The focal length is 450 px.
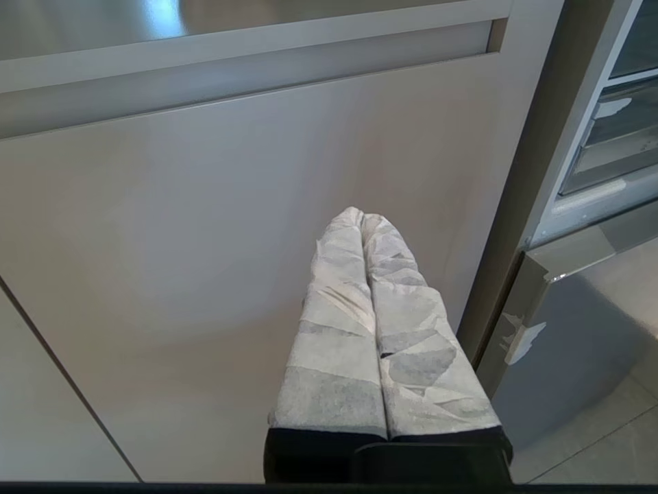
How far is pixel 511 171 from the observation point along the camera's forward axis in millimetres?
584

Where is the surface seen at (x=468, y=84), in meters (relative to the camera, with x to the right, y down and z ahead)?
(0.132, -0.154, 0.432)

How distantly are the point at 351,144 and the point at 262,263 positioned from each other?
0.481 ft

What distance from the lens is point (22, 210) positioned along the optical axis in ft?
1.028

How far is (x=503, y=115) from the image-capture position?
0.484 meters

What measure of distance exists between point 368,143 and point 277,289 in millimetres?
183

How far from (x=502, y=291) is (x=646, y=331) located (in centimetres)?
59.4

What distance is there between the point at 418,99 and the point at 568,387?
2.881 ft

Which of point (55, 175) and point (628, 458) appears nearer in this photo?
point (55, 175)

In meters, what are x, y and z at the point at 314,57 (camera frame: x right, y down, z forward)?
(-0.012, -0.147, 0.354)

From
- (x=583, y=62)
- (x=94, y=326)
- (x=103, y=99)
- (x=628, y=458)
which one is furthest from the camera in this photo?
(x=628, y=458)

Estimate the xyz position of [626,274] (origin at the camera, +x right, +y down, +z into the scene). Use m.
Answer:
(0.466, 0.044, 0.711)

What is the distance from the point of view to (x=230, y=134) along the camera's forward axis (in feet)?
1.154

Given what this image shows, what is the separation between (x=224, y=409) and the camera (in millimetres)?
597

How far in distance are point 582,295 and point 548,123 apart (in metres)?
0.294

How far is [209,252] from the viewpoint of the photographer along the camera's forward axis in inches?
16.30

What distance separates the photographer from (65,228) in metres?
0.336

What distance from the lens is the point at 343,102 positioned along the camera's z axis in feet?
1.249

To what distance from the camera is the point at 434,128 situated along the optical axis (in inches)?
17.64

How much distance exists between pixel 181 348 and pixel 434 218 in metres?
0.323

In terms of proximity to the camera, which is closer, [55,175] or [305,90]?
[55,175]

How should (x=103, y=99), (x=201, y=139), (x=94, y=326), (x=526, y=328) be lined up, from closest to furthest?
(x=103, y=99)
(x=201, y=139)
(x=94, y=326)
(x=526, y=328)

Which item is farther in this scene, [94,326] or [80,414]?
[80,414]
